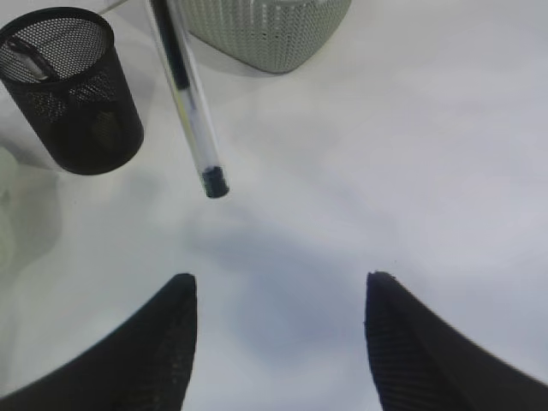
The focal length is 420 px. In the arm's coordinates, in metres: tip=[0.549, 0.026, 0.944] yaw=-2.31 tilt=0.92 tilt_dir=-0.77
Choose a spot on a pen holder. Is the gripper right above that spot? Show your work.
Pen holder: at (82, 115)
Where the gripper would land: (267, 386)
Error right in the image ≈ -0.137 m
Error up in the image ≈ 0.168 m
Image right, in the arm's axes = (cos(yaw), sin(yaw)) = (cos(-2.31), sin(-2.31)) = (-0.674, -0.739)
Image up, in the arm's axes = (-sin(yaw), cos(yaw)) = (0.739, -0.674)
Move = error right * image right + error up * image up = -0.137 * (-0.674, -0.739) + 0.168 * (0.739, -0.674) = (0.216, -0.012) m
Goal = tip + move = (0.549, 0.026) + (0.216, -0.012) = (0.765, 0.014) m
Distance to move = sqrt(0.216^2 + (-0.012)^2) = 0.216 m
Lined up (within 0.02 m)? 0.216 >= 0.02, so no
